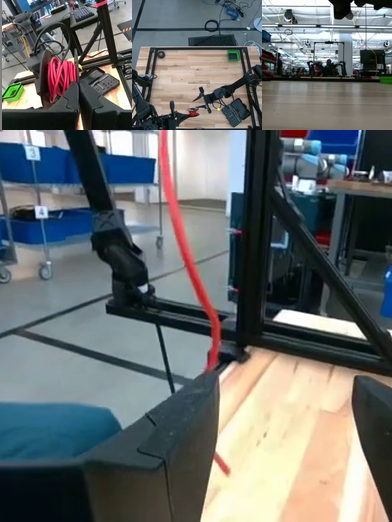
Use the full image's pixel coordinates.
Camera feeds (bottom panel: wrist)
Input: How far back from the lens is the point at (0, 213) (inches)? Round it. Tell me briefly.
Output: In this image, the depth of the point at (0, 213) is roughly 139 in.
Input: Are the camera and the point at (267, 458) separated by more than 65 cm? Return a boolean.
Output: false
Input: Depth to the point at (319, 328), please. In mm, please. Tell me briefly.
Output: In camera coordinates, the point at (319, 328) has a depth of 604 mm.
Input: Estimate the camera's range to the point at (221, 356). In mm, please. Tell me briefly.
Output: The point at (221, 356) is at a depth of 525 mm.
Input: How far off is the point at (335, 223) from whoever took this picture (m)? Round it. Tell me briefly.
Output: From where the picture was taken, the point at (335, 223) is about 2.11 m away.
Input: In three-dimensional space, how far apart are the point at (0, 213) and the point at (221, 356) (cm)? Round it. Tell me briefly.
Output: As the crow flies, the point at (0, 213) to the point at (221, 356) is 367 cm.
